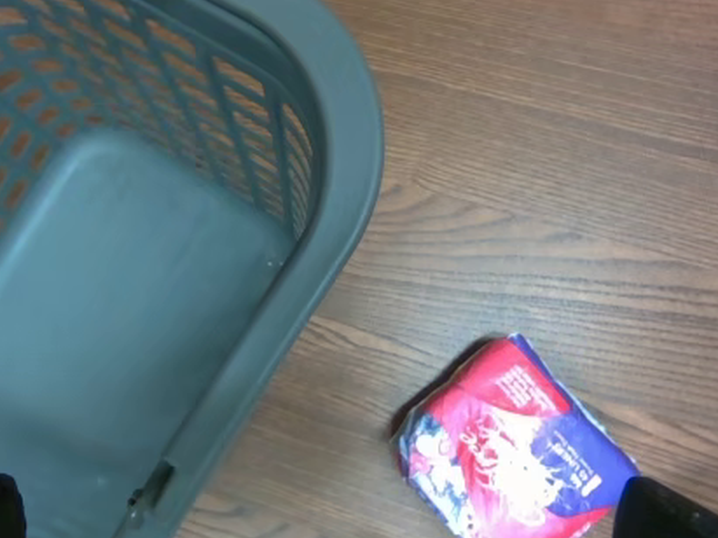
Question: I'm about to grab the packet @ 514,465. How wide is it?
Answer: Around 12.1 centimeters.

